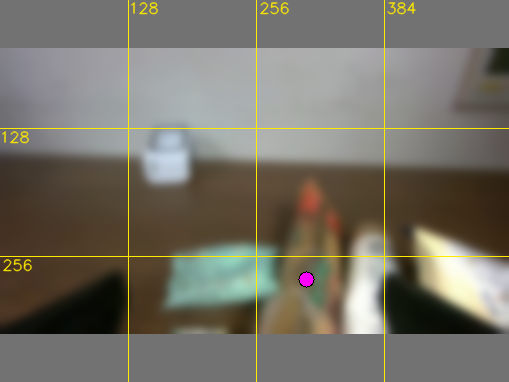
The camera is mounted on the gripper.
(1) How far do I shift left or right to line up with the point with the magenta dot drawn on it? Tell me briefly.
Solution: I'd say 5.0 cm to the right.
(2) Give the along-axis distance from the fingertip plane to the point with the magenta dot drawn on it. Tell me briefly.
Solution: Approx. 11.2 cm.
